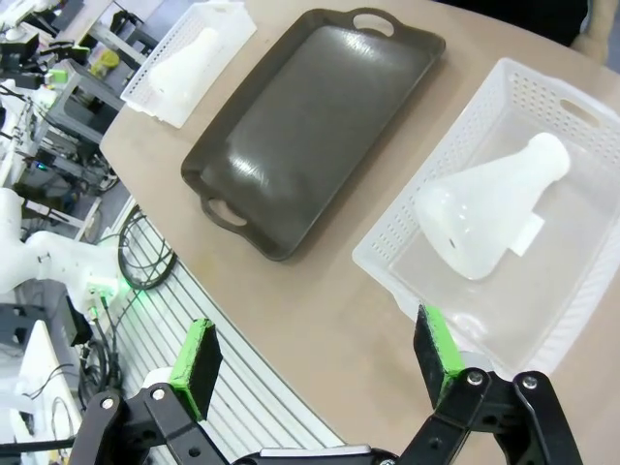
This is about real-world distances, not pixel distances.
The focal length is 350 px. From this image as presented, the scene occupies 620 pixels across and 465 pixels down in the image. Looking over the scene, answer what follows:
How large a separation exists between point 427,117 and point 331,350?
12.44 inches

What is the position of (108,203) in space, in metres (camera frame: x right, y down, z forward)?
(-1.461, -0.259, 2.254)

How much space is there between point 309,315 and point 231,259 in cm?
15.0

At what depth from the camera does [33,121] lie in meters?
1.754

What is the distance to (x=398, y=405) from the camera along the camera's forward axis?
1.140 feet

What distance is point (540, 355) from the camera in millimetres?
281

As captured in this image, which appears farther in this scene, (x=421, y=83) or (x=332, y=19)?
(x=332, y=19)

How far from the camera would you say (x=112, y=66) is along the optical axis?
3.028 metres

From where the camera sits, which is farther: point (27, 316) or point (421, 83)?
point (27, 316)

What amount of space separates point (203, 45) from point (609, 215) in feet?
2.420

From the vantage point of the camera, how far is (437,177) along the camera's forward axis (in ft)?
1.143

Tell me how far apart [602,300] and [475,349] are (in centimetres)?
15.4

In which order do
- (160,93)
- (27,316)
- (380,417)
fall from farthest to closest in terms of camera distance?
(27,316) > (160,93) > (380,417)

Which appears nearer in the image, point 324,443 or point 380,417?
point 380,417

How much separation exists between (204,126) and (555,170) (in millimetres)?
564

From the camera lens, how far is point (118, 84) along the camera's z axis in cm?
272.9

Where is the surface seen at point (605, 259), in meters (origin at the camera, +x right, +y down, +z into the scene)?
(0.279, 0.018, 0.248)

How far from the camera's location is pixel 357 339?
0.389 meters

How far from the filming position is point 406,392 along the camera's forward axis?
348 millimetres

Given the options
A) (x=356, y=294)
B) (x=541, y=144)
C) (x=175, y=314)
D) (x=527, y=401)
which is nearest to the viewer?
(x=527, y=401)

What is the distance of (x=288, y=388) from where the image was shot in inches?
21.08

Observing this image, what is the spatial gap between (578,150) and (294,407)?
1.809 ft

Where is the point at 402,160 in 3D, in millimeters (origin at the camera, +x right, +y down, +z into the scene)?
(115, -99, 422)
